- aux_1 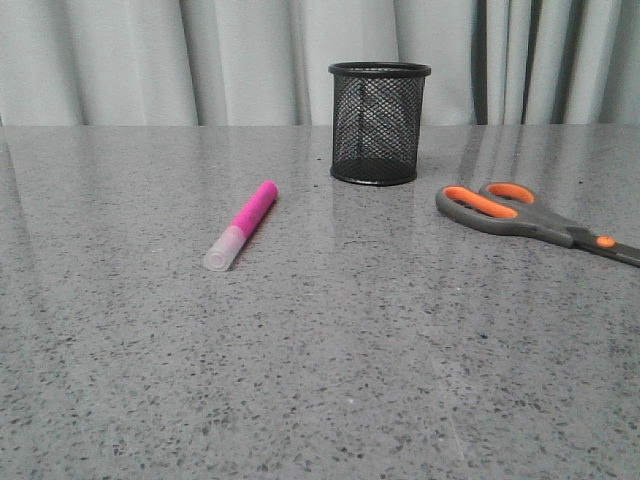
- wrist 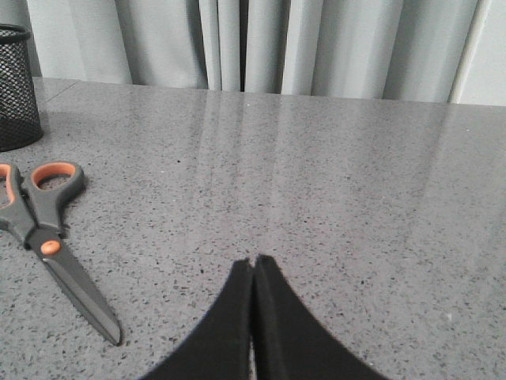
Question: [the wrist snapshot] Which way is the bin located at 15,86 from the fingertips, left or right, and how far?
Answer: Left 20.7cm

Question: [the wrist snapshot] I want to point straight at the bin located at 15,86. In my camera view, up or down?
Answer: Up

